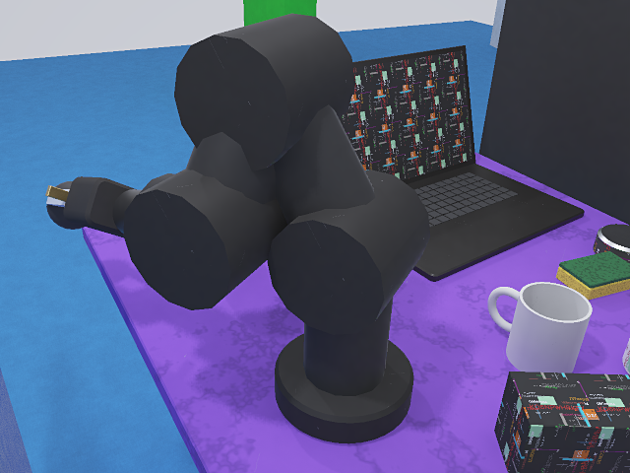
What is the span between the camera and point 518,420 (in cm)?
51.7

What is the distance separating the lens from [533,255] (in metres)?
0.877

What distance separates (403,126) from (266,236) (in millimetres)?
603

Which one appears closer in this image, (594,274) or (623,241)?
(594,274)

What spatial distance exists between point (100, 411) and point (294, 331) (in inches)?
38.11

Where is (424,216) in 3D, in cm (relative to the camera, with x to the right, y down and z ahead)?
(10.0, -1.8, 54.4)

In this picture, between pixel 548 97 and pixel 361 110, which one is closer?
pixel 361 110

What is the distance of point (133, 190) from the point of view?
59.8 centimetres

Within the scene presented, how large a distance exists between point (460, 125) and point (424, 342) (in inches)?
21.67

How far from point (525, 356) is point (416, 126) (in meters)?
0.520

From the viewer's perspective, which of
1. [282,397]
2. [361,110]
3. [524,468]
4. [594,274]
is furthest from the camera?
[361,110]

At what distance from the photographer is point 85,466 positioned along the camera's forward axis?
4.358ft

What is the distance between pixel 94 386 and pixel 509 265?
1.150 meters

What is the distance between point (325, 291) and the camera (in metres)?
0.496

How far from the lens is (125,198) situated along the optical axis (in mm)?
587

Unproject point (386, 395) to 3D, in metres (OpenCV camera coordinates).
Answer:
(0.069, 0.153, 0.572)

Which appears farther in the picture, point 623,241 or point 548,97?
point 548,97

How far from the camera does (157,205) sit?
1.517 feet

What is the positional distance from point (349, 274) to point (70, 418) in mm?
1226

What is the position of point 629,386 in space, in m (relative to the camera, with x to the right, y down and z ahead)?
(0.280, 0.134, 0.531)

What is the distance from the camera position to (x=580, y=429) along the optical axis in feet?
1.606

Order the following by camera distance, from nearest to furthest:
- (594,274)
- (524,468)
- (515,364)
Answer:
1. (524,468)
2. (515,364)
3. (594,274)

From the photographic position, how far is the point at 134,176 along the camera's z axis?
2.685 m
